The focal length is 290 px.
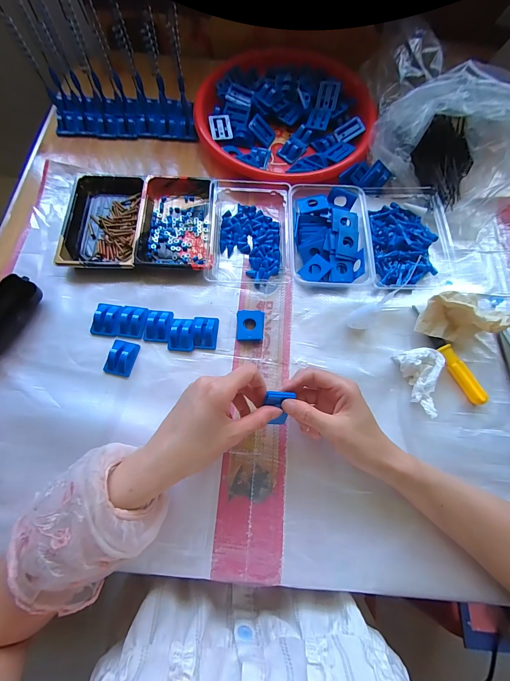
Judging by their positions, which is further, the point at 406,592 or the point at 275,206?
the point at 275,206

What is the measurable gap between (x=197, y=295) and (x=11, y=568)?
0.324m

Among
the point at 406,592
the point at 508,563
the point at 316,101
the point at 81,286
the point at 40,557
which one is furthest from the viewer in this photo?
the point at 316,101

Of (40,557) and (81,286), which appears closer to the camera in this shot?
(40,557)

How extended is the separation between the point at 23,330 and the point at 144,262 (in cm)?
18.0

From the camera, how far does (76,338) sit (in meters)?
0.381

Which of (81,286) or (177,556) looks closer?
(177,556)

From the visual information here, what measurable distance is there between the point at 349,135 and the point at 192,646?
71.6cm

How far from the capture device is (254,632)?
0.306 m

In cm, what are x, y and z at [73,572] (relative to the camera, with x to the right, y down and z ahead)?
(-14.1, 18.0, 22.3)

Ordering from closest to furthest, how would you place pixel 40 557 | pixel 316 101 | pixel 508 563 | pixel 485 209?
pixel 40 557 → pixel 508 563 → pixel 485 209 → pixel 316 101

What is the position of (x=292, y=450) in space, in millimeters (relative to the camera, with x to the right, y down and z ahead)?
(44, 131, 340)

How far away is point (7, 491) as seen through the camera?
0.326 metres

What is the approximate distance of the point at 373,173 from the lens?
17.90 inches

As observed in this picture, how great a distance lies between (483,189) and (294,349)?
1.257 ft

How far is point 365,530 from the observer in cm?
31.7

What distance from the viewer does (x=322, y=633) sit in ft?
0.931

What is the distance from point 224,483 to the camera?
32.9 cm

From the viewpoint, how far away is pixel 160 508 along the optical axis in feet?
0.915

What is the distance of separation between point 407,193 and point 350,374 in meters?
0.315

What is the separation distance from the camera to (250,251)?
429 mm

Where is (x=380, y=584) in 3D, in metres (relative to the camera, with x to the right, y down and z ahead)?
(0.132, 0.255, 0.299)

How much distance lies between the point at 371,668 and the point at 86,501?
0.276m
